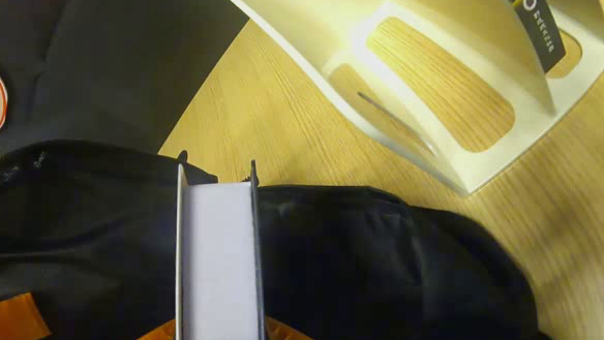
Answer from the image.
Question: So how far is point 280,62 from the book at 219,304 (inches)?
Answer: 15.5 inches.

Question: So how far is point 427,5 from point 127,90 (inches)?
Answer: 22.0 inches.

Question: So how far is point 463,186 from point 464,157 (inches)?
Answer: 1.0 inches.

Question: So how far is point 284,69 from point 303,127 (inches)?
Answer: 4.7 inches.

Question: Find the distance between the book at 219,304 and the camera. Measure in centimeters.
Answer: 11.5 centimeters.

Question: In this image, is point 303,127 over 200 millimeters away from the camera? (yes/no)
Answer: Yes.

